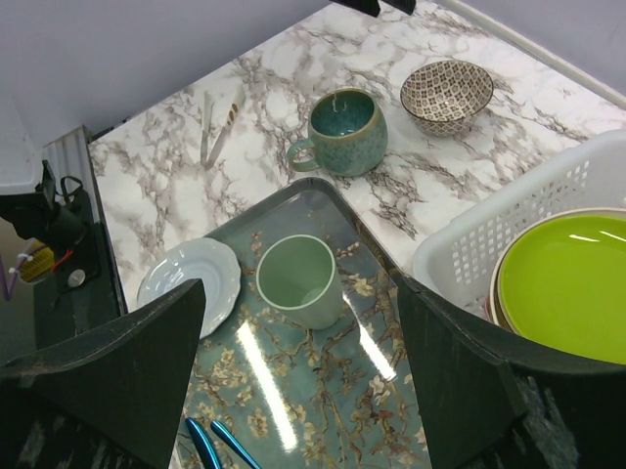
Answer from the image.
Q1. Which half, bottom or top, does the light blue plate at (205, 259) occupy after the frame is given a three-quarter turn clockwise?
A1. bottom

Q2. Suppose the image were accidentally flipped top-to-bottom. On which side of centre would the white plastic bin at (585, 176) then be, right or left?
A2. right

